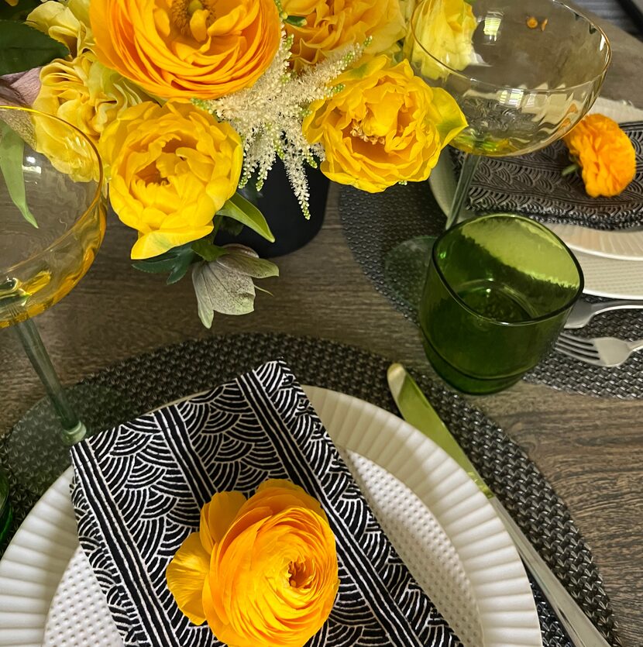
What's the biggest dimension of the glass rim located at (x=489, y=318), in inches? Looks like 3.3 in.
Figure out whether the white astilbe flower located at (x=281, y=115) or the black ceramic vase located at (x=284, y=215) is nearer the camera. The white astilbe flower, by the look of it.
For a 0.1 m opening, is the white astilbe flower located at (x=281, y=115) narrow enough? yep
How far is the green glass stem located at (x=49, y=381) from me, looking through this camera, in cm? 50.2 cm, roughly.
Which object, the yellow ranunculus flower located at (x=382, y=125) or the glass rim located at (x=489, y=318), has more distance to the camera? That would be the glass rim.
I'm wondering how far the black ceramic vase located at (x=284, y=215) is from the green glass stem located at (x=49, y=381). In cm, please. The distance is about 17.5 cm.
